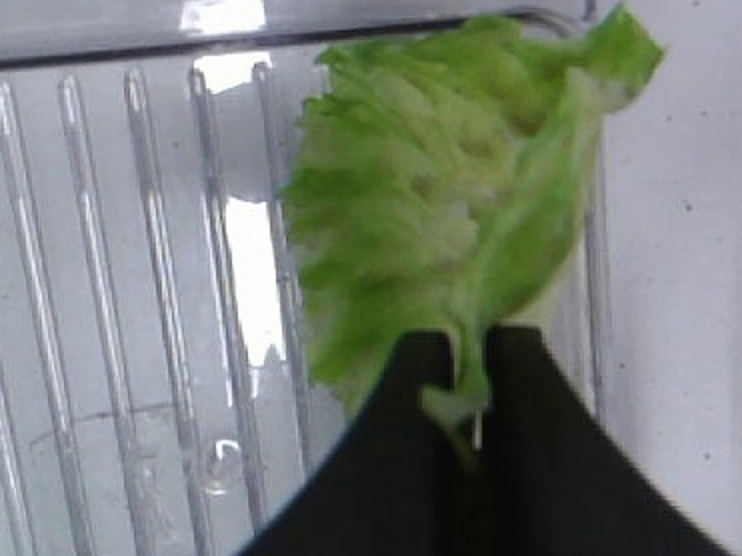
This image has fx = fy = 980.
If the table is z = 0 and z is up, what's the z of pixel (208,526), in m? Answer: It's 0.00 m up.
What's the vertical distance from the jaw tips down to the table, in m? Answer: The tips are 0.07 m up.
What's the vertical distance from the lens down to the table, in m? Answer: It's 0.18 m up.
